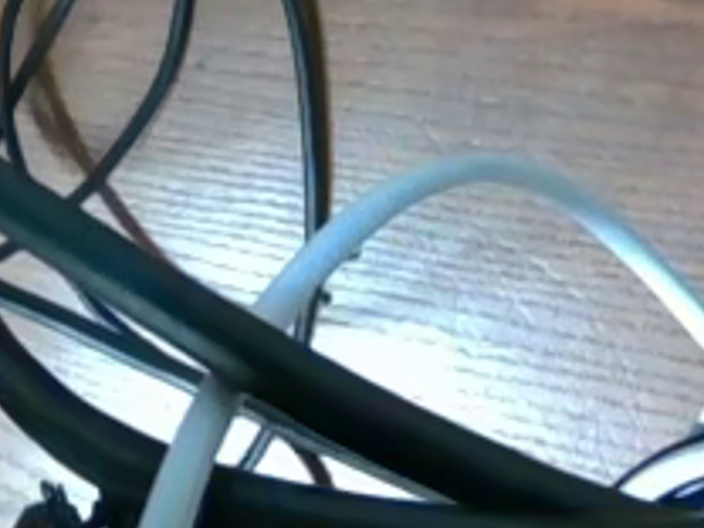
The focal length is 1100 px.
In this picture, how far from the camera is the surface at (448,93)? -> 29.7 centimetres.
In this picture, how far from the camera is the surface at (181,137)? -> 31.4 centimetres.
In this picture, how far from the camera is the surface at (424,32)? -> 29.4 centimetres.
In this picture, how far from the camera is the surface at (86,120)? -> 31.8 centimetres.
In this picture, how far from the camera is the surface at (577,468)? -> 31.9 centimetres.
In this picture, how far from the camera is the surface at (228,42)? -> 30.4 centimetres.
